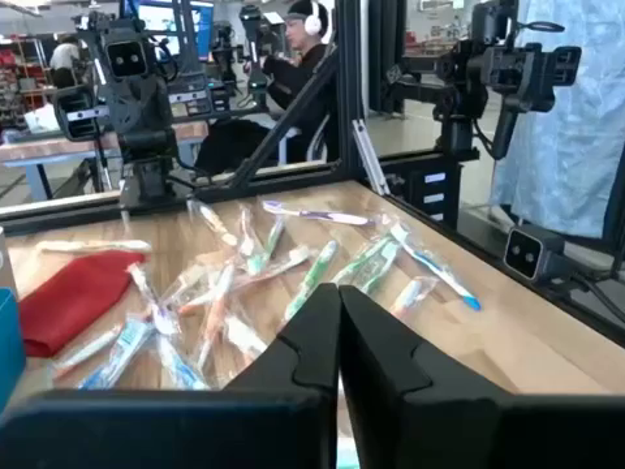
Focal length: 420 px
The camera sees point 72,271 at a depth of 18.7 inches.
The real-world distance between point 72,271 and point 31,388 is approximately 6.5 inches.
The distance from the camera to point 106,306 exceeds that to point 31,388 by 4.2 inches.
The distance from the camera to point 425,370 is 2.5 inches.
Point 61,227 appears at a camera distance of 27.0 inches.
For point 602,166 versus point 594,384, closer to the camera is point 594,384.
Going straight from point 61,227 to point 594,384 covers 29.0 inches.
